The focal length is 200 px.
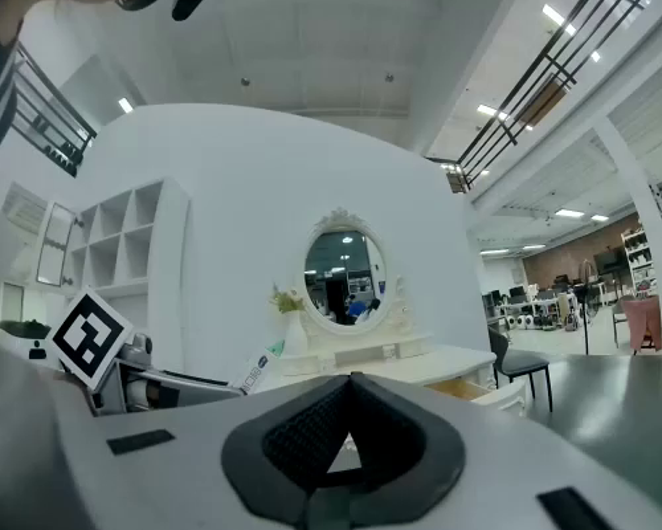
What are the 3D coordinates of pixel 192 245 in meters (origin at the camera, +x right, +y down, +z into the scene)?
(-0.848, -0.124, 1.115)

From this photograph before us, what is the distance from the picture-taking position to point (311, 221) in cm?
114.8

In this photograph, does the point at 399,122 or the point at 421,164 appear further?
the point at 399,122

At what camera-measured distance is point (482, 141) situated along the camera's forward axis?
2686mm

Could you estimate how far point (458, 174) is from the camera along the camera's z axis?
321.2 centimetres

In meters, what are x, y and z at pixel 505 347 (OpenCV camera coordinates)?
(1.119, 0.530, 0.956)

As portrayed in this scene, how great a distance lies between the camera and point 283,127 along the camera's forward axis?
138.8 cm

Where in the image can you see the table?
[381, 367]

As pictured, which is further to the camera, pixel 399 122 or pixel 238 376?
pixel 399 122

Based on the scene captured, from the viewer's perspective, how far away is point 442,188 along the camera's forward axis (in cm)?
129.2

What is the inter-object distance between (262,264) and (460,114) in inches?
215.80

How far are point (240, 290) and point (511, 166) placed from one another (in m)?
3.450

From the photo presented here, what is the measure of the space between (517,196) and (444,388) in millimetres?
3587

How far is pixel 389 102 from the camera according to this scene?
12.996 ft

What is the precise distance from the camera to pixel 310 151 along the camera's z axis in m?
1.311

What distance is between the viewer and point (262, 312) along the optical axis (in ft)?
3.358

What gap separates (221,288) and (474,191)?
3772 millimetres

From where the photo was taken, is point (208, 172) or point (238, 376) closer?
point (238, 376)
